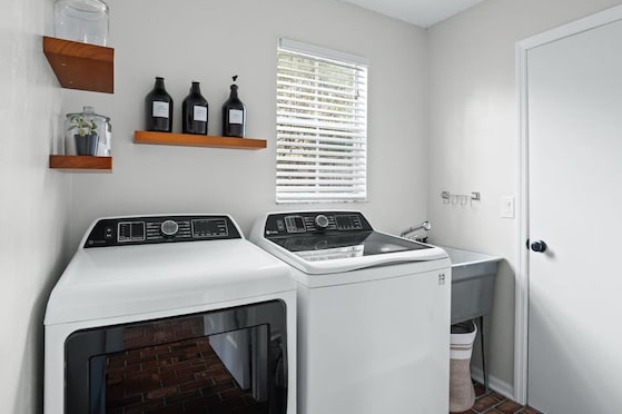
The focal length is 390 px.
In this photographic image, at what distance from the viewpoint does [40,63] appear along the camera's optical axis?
1069 millimetres

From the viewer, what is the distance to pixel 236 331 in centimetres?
131

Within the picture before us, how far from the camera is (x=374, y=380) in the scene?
60.7 inches

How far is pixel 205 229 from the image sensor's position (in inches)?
76.6

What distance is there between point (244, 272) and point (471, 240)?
1756 mm

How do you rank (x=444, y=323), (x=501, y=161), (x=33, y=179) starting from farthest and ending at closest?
(x=501, y=161) > (x=444, y=323) > (x=33, y=179)

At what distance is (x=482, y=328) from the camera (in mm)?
2419

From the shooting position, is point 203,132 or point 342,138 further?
point 342,138

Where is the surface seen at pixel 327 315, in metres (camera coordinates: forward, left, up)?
(1.43, -0.06, -0.40)

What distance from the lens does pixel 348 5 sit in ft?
8.14

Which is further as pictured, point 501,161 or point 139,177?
point 501,161

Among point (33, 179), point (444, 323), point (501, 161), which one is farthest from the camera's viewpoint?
point (501, 161)

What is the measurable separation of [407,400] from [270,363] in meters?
0.67

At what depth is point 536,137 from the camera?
2.11 meters

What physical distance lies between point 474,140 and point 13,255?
241 cm

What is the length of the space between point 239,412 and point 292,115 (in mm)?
1608

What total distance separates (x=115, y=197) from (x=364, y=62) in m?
1.71

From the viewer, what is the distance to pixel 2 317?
79 cm

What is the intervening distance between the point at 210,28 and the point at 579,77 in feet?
6.36

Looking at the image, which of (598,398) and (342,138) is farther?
(342,138)

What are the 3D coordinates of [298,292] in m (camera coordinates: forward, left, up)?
(1.48, 0.04, -0.32)

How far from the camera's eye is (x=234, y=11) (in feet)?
6.99

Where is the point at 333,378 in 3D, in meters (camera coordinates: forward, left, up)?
(1.45, -0.09, -0.64)
